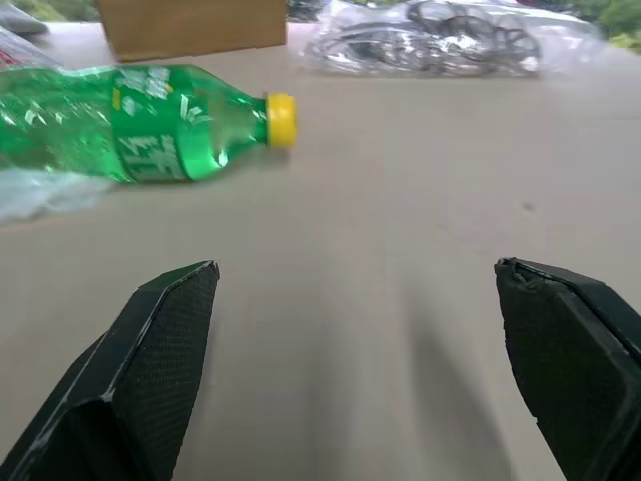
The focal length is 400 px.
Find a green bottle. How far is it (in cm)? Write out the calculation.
Pixel: (140, 120)
Opposite edges: (148, 65), (148, 182)
Apparent size = 182 − 65 = 117 px
Actual size ≈ 5.8 cm
Depth = focal length × actual size ÷ apparent size = 400 × 5.8 ÷ 117 = 19.8 cm
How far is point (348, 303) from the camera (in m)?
0.145
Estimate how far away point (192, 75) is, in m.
0.195
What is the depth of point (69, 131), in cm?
18.5
